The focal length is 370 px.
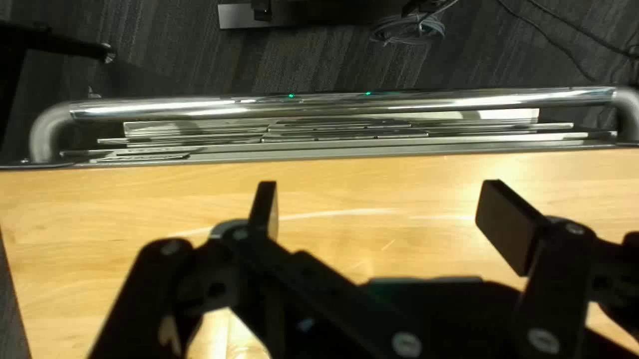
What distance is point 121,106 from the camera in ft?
1.166

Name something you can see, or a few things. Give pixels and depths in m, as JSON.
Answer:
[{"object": "metal handle rail", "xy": [339, 104], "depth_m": 0.370}]

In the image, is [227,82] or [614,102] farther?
[227,82]

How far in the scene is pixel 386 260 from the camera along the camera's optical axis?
1.266ft

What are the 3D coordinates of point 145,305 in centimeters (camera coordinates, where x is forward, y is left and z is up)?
(8.4, 4.0, -2.8)

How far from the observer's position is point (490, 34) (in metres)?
1.303

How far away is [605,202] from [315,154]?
0.304 m

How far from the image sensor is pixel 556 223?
12.3 cm

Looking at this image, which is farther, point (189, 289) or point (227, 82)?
point (227, 82)

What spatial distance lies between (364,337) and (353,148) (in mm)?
309

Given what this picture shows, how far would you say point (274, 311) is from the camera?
0.097m

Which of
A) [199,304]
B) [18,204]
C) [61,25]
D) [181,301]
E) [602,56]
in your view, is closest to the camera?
[181,301]

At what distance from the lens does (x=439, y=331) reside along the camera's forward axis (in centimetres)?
7.9

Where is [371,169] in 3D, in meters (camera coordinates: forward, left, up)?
(0.362, -0.050, 0.012)

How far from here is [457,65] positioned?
132.3 cm

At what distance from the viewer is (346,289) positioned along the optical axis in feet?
0.271

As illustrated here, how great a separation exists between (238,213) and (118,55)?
1169 millimetres

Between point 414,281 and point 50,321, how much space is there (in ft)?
1.451
